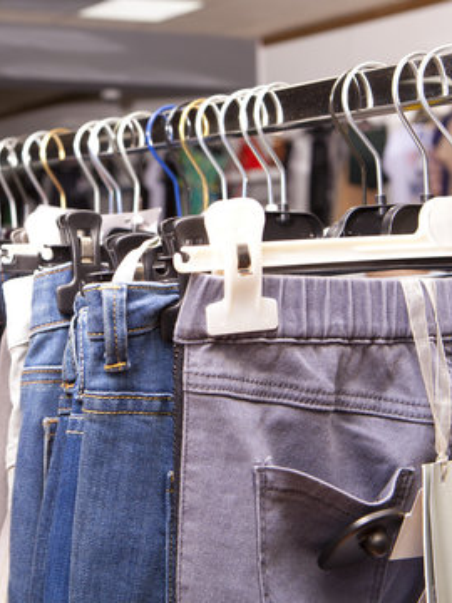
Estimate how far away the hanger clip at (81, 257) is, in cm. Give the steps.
Edges: (71, 211), (69, 317)
Actual size ≈ 12.1 cm
Apparent size = sqrt((71 - 69)^2 + (317 - 211)^2) = 106 px
Focal length ≈ 1010 px
Distance from the camera = focal length * actual size / apparent size = 1010 * 12.1 / 106 = 115.3 cm
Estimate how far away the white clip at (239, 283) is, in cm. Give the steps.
Edges: (231, 198), (244, 333)
Actual size ≈ 10.9 cm
Apparent size = sqrt((244 - 231)^2 + (333 - 198)^2) = 136 px
Distance from the camera = focal length * actual size / apparent size = 1010 * 10.9 / 136 = 80.9 cm
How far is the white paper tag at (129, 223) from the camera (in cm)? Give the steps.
Edges: (101, 226), (160, 219)
Actual size ≈ 8.9 cm
Apparent size = sqrt((160 - 101)^2 + (226 - 219)^2) = 59 px
Distance from the camera = focal length * actual size / apparent size = 1010 * 8.9 / 59 = 152.4 cm
